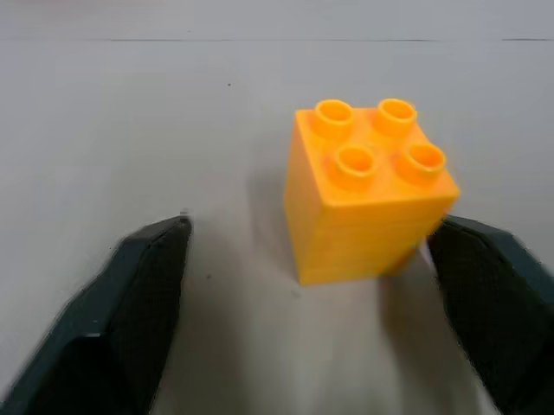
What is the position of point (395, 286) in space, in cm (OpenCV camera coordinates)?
(3.4, 2.3, 9.9)

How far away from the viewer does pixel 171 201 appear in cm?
11.2

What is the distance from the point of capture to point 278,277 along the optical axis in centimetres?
9.9

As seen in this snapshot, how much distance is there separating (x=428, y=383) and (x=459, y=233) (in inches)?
1.50

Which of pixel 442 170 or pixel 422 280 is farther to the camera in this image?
pixel 422 280

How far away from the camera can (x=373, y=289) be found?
99 millimetres

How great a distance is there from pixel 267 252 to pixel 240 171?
34 millimetres

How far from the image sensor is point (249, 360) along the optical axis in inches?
3.34

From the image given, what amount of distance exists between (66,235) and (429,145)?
103mm

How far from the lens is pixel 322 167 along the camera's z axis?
0.242ft

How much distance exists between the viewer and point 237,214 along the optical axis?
0.362 ft

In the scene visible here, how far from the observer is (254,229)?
10.7cm

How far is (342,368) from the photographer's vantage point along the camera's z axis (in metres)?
0.086

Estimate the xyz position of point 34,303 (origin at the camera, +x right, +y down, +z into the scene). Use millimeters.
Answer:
(-65, 25, 90)

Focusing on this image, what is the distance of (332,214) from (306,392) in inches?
1.77

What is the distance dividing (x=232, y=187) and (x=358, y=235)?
53mm

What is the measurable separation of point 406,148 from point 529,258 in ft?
0.106

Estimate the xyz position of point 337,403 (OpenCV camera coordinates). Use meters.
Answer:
(0.014, 0.046, 0.080)

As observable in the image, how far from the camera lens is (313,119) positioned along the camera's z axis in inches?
3.23
